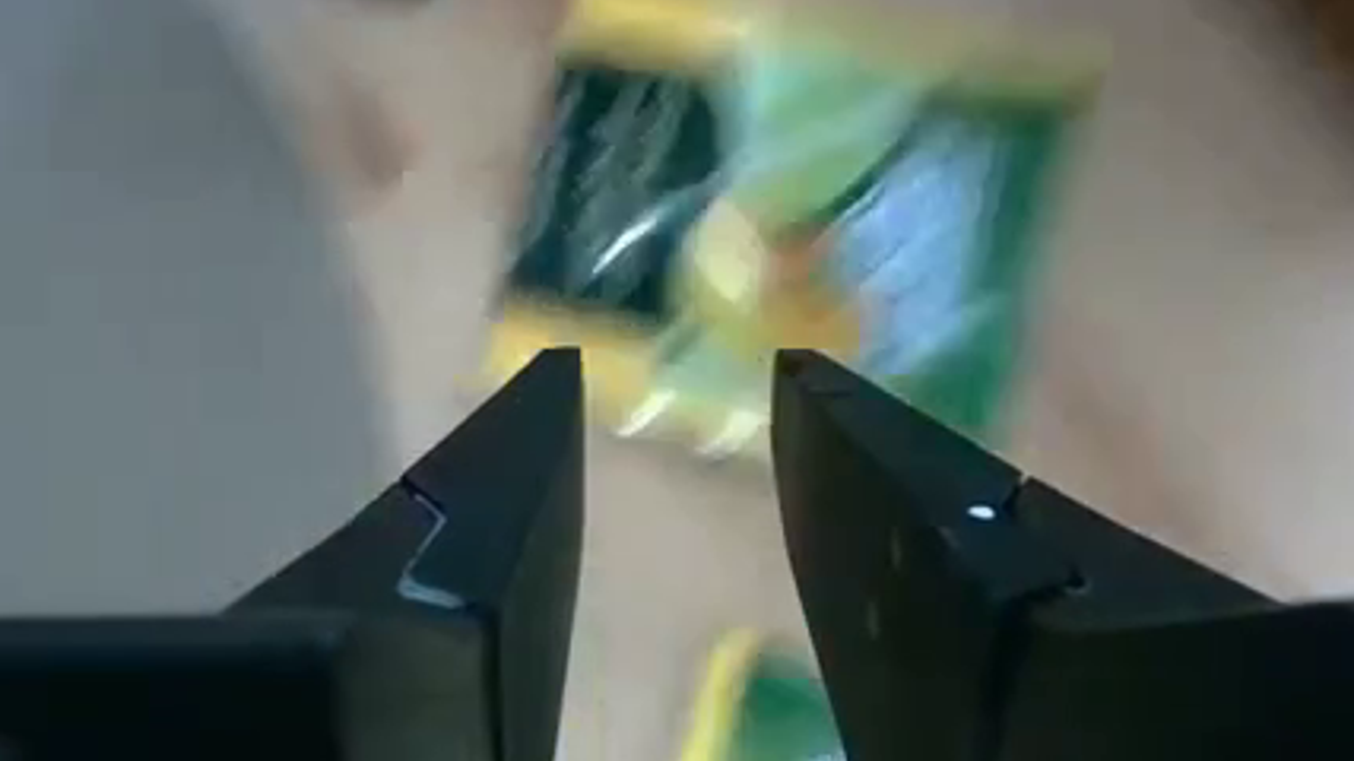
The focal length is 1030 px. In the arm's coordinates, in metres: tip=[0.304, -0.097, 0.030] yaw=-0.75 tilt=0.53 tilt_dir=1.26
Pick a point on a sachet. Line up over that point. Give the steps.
Sachet: at (813, 252)
Going straight down, the gripper lands at: (736, 396)
Offset right in the picture ≈ 0.011 m
Offset up in the picture ≈ 0.021 m
Picture right, in the arm's axes = (cos(yaw), sin(yaw)) = (cos(-0.75), sin(-0.75)) = (0.732, -0.682)
Picture up, in the arm's axes = (-sin(yaw), cos(yaw)) = (0.682, 0.732)
Move = offset right × picture right + offset up × picture up = 0.011 × (0.732, -0.682) + 0.021 × (0.682, 0.732) = (0.022, 0.008) m
Target = tip + move = (0.304, -0.097) + (0.022, 0.008) = (0.326, -0.089) m
Distance to move = √(0.022² + 0.008²) = 0.023 m
Already lined up (within 0.02 m)? 0.023 ≥ 0.02, so no
